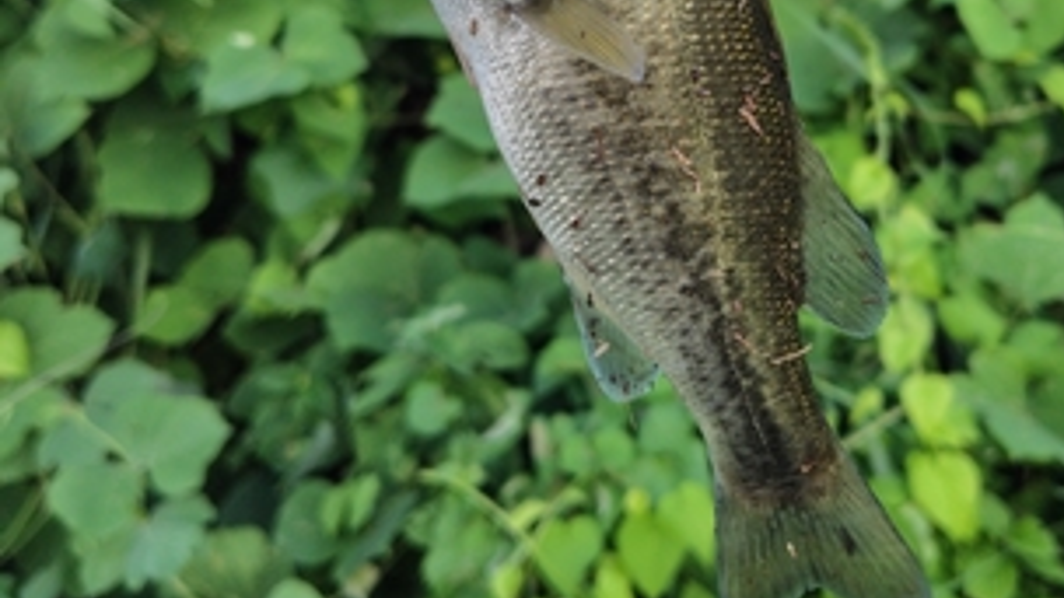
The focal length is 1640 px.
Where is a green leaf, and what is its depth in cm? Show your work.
Location: (379, 285)
Edge pixels: (327, 312), (446, 250)
Size in the image = sqrt((446 - 327)^2 + (312 - 250)^2) = 134 px
Actual size: about 8.0 cm
Distance = focal length * actual size / size in the image = 1640 * 8.0 / 134 = 97.9 cm
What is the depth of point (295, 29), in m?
0.955
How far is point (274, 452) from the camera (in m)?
0.978
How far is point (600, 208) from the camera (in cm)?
64.1
